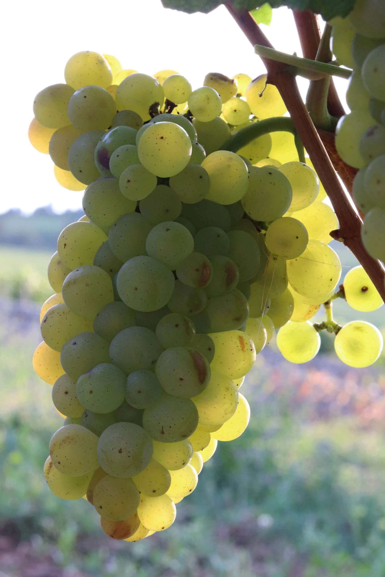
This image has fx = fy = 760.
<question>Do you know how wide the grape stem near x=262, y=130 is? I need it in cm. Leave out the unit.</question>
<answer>0.4</answer>
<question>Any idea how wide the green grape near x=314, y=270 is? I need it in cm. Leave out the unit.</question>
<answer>1.5</answer>
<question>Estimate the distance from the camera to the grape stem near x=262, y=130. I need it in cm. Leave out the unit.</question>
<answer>19.7</answer>
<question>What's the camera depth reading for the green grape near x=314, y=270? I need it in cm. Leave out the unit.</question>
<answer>20.8</answer>
